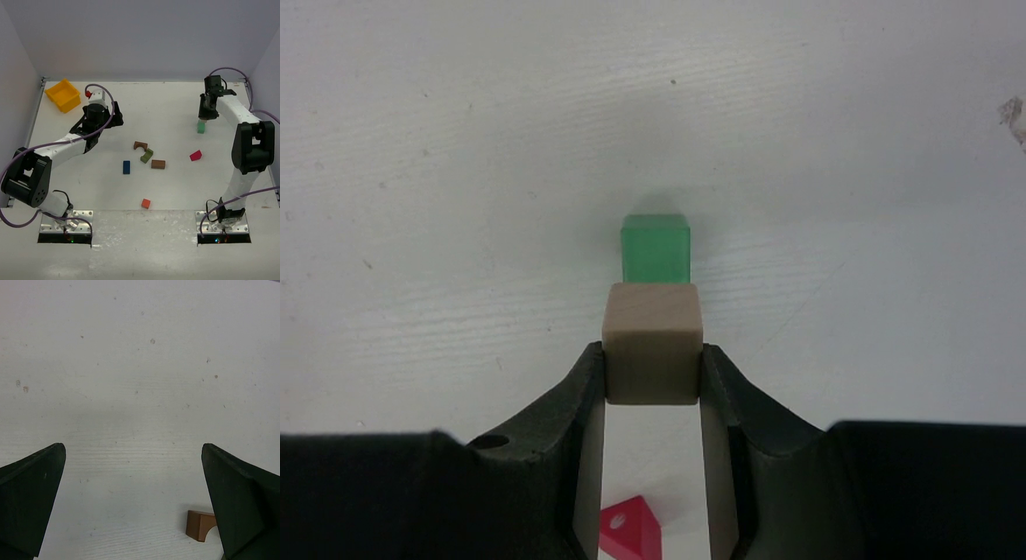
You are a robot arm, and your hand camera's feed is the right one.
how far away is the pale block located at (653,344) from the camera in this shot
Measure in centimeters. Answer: The depth is 13.4 centimeters.
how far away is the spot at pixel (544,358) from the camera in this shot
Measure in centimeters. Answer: The depth is 24.3 centimeters.
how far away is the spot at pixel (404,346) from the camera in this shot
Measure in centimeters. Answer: The depth is 23.7 centimeters.
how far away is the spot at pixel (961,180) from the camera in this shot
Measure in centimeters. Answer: The depth is 22.0 centimeters.
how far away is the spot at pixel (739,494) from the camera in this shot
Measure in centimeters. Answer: The depth is 6.4 centimeters.
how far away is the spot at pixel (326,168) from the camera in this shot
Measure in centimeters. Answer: The depth is 20.4 centimeters.
